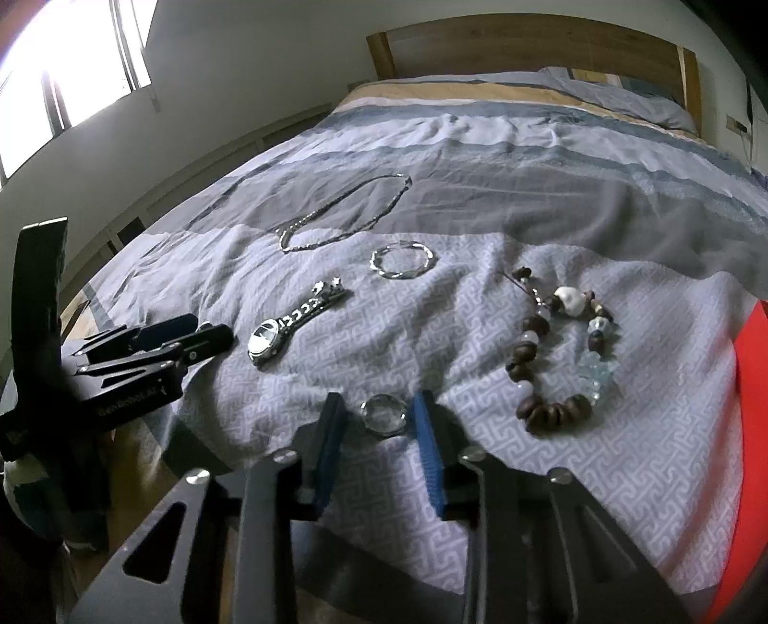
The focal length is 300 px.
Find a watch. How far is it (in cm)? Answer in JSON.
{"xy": [270, 334], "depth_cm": 15.6}
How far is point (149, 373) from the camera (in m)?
0.104
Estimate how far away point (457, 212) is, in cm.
20.1
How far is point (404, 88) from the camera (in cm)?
95.1
